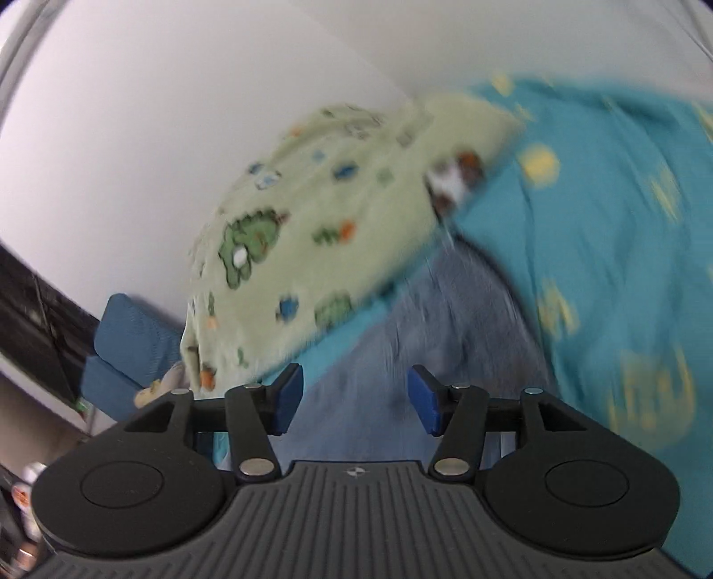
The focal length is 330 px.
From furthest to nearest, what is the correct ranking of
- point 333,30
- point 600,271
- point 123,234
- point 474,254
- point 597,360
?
point 123,234 > point 333,30 > point 474,254 > point 600,271 > point 597,360

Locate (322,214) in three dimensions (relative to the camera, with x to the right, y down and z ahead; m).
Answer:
(-0.062, -0.136, 0.579)

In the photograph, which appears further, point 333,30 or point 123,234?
point 123,234

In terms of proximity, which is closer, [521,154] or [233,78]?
[521,154]

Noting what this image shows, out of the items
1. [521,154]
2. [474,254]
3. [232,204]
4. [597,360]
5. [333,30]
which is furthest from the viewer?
[333,30]

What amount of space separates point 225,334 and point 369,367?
409 mm

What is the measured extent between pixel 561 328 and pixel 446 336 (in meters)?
0.10

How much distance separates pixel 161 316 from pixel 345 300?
103.9cm

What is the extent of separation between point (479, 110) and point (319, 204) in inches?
12.80

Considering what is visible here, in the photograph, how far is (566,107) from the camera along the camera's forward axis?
365 mm

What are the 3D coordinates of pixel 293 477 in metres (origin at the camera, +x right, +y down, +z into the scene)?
(-0.012, 0.035, 0.054)

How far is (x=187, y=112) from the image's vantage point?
904 millimetres

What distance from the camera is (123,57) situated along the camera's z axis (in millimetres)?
738

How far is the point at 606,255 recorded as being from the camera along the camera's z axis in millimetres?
222

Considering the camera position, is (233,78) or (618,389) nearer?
(618,389)

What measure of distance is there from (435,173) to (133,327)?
48.71 inches

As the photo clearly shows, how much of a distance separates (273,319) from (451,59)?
71.3 cm

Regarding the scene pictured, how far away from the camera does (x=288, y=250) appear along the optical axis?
23.22 inches

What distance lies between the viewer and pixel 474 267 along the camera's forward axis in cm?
29.3

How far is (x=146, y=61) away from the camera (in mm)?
775

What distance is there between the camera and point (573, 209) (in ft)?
0.90

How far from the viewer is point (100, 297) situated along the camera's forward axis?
1091 mm

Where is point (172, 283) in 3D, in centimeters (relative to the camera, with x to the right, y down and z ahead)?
(-71.0, -2.5, 113.7)
